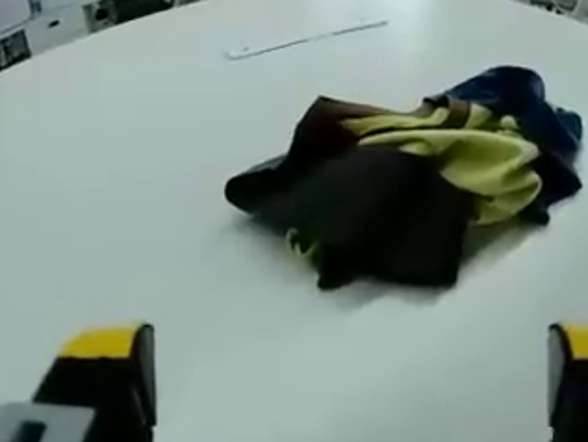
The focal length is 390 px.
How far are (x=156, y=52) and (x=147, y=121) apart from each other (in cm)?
29.4

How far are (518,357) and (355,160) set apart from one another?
153 millimetres

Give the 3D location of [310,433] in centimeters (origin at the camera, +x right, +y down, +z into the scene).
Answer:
(0.5, 10.3, 16.9)

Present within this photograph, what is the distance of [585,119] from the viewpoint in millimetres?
328

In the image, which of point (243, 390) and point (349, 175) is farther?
point (349, 175)

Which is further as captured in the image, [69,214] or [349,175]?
[69,214]

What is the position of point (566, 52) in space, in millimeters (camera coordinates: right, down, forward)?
(433, -259, 472)

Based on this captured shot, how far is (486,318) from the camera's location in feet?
0.650

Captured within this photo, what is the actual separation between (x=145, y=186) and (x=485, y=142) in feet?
0.904

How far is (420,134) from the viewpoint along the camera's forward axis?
23.4 cm

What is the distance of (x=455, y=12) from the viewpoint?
67.1 centimetres

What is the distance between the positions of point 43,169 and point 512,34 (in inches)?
28.98

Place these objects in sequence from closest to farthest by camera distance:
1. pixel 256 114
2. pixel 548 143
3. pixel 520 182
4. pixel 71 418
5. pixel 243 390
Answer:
pixel 71 418
pixel 243 390
pixel 520 182
pixel 548 143
pixel 256 114

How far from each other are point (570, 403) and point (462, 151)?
0.188 m

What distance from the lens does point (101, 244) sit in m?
0.282

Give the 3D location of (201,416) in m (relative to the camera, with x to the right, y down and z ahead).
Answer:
(-0.050, 0.101, 0.180)

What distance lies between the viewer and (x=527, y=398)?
158 millimetres

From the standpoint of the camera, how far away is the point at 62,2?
5.872ft

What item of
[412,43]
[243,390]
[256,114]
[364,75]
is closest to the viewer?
[243,390]

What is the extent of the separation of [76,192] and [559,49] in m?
0.709

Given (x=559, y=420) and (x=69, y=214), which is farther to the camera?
(x=69, y=214)

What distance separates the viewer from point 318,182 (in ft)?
0.799

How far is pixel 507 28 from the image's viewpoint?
57.2 cm
